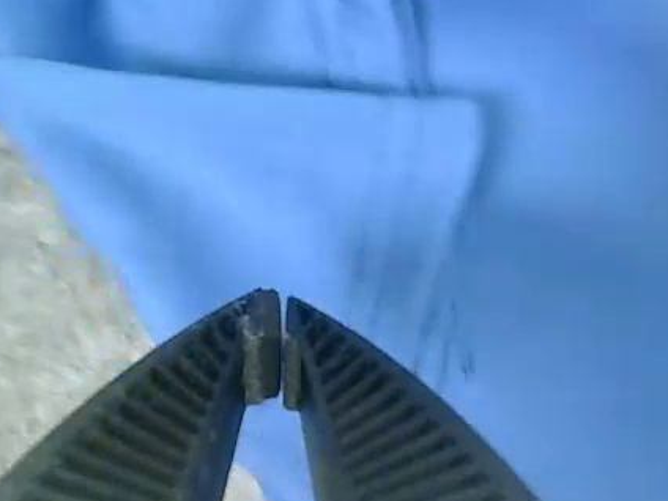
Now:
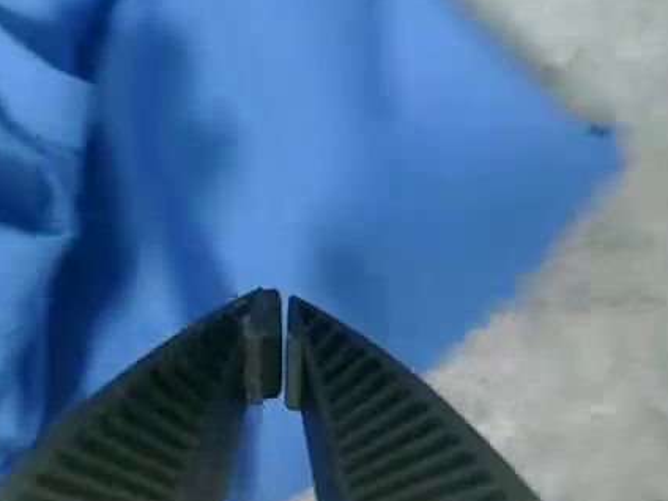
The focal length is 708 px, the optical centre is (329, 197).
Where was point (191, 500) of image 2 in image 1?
on the gripper
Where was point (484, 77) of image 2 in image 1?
out of view
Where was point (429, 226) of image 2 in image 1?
[662, 321]
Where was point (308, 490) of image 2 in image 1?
out of view
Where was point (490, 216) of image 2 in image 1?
out of view
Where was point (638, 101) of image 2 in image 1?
out of view
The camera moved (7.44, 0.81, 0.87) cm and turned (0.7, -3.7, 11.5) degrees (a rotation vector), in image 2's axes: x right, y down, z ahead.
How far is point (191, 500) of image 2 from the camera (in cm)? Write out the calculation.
Match in image 1: it moves with the camera, so can't triangulate
Depth ≈ 8.7 cm
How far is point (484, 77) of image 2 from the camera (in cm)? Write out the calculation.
Match in image 1: out of view, so can't triangulate
Depth ≈ 15.0 cm
